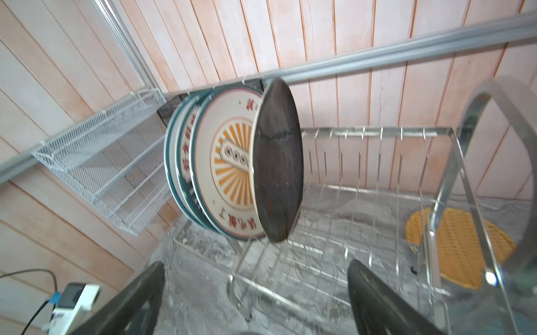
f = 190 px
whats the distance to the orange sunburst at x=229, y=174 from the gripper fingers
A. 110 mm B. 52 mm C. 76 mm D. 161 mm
D
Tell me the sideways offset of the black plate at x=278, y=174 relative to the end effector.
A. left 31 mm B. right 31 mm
B
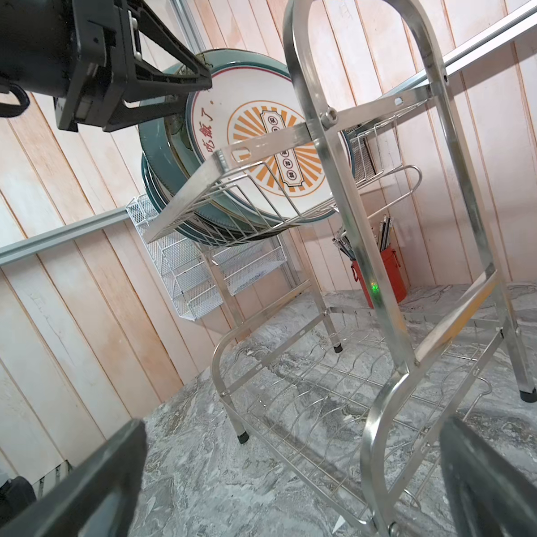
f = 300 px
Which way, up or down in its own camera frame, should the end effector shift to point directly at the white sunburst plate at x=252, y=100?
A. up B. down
A
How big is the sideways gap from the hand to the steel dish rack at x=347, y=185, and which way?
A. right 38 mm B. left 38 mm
A
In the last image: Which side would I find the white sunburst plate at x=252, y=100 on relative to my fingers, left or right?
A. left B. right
A
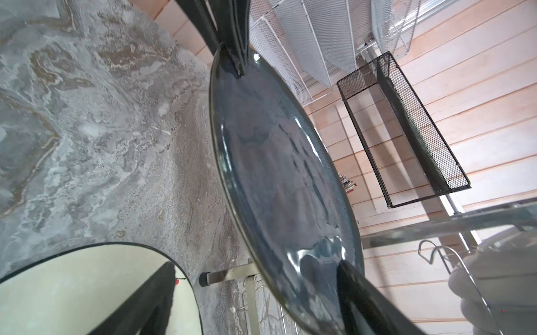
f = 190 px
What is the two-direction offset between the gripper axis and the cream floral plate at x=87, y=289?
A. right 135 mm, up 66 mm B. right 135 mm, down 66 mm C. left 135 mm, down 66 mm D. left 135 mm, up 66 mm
C
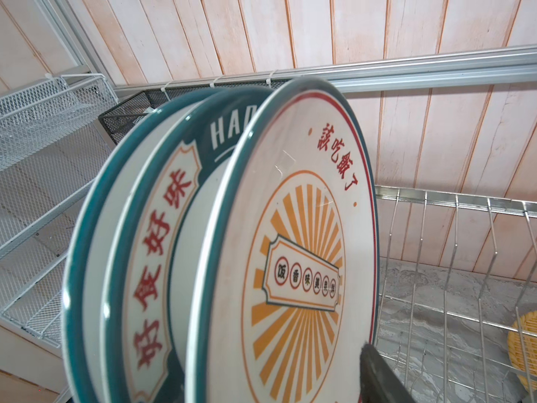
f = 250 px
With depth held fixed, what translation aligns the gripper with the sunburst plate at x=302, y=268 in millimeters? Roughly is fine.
right 6 mm, up 9 mm
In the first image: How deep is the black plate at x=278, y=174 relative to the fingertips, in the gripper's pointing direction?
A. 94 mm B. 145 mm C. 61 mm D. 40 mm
B
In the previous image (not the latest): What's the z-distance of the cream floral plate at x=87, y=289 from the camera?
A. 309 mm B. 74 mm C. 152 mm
C
